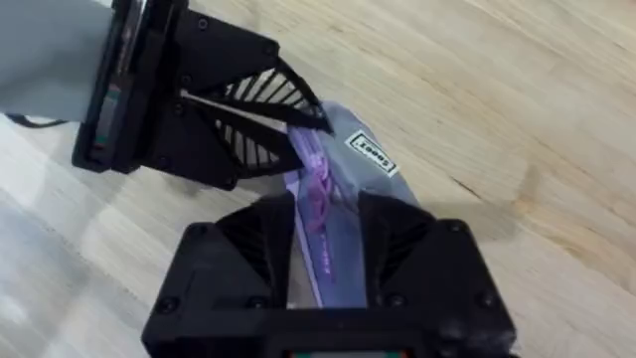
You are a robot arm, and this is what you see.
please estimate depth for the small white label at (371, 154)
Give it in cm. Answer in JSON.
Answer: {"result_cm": 24}
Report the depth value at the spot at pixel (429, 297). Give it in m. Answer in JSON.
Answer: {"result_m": 0.11}
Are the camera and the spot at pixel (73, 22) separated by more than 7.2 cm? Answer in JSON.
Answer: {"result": true}
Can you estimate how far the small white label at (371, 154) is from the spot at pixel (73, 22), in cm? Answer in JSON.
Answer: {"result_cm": 17}
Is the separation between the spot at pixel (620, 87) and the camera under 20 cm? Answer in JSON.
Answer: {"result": false}
